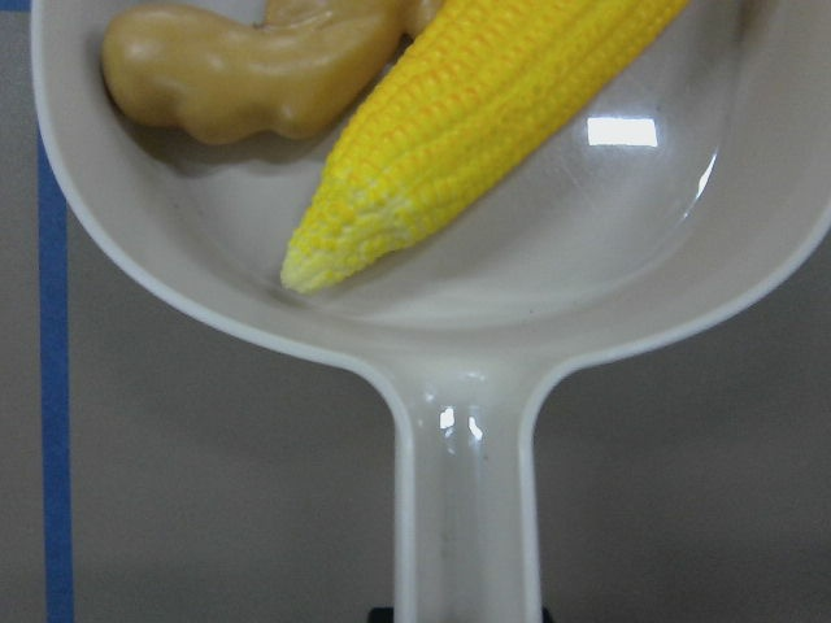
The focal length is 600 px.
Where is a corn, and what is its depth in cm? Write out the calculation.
Location: (497, 74)
Edge pixels: (404, 55), (510, 169)
Apparent size = sqrt((510 - 404)**2 + (169 - 55)**2) = 156 px
Physical size ~ 4.5 cm
Depth = focal length * physical size / apparent size = 600 * 4.5 / 156 = 17.3 cm
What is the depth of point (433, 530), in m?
0.142
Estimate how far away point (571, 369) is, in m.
0.143
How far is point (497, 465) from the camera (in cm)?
14.4
